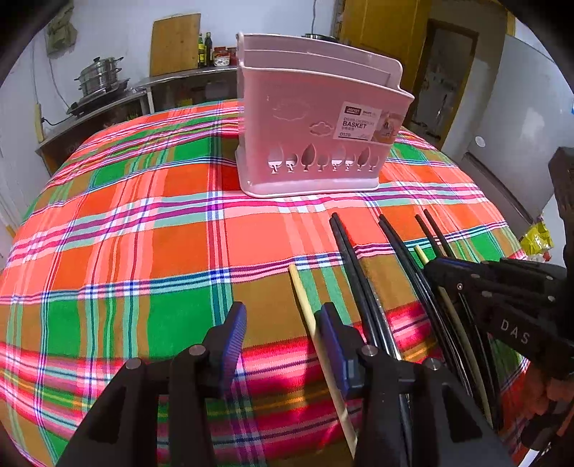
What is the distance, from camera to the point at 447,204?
211 mm

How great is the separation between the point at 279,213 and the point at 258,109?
0.08 metres

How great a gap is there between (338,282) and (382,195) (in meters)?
0.12

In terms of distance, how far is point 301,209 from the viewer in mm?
179

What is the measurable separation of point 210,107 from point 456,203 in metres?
0.47

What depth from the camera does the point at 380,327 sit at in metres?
0.12

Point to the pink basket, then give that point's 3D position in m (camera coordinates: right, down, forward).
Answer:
(316, 133), at (0.024, -0.091, 0.152)

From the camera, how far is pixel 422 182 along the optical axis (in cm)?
23.5

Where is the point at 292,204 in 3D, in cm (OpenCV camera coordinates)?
(0.7, -3.9, 18.1)

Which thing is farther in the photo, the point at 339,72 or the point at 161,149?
the point at 161,149

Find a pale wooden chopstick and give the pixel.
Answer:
[316,334]

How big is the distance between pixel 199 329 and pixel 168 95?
147.9cm

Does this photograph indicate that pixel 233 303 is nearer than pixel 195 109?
Yes

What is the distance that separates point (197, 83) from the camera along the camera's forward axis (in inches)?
39.76

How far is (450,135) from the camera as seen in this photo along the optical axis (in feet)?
6.37

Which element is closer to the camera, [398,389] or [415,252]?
[398,389]

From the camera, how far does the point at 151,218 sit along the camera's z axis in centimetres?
15.6

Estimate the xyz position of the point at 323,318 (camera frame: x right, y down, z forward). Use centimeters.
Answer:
(1.9, 3.3, 10.3)

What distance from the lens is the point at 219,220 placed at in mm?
162
